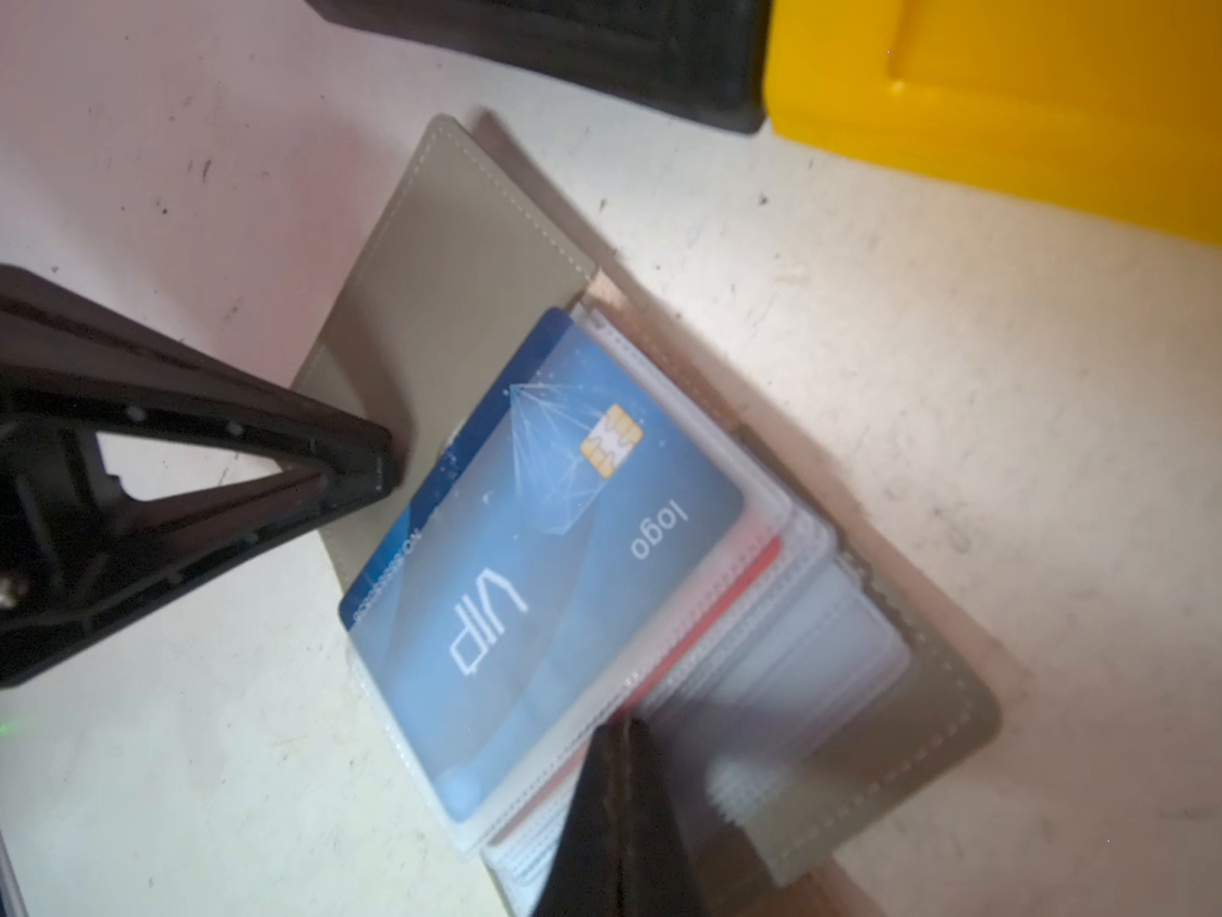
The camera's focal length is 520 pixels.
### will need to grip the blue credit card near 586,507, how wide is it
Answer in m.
0.049 m

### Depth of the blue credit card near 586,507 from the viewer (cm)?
9.3 cm

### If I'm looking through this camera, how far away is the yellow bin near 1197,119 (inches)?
1.8 in

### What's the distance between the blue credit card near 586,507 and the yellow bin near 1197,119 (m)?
0.083 m

